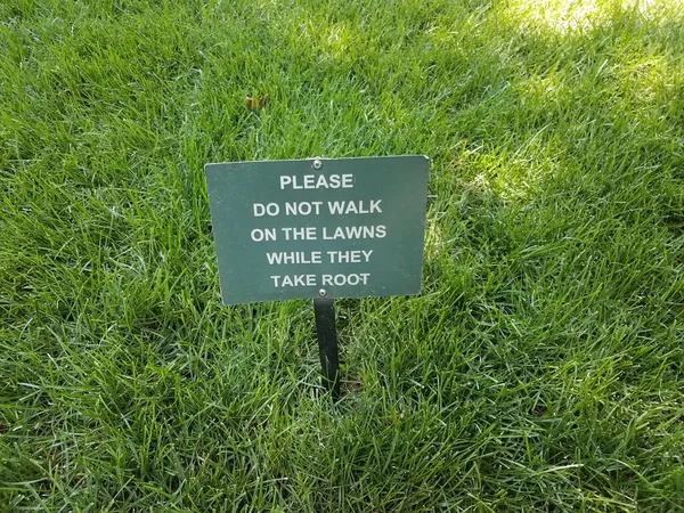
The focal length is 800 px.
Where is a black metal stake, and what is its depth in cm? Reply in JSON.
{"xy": [327, 344], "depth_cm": 118.9}
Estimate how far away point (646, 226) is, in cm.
148.6
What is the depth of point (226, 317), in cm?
133.3
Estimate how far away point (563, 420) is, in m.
1.177
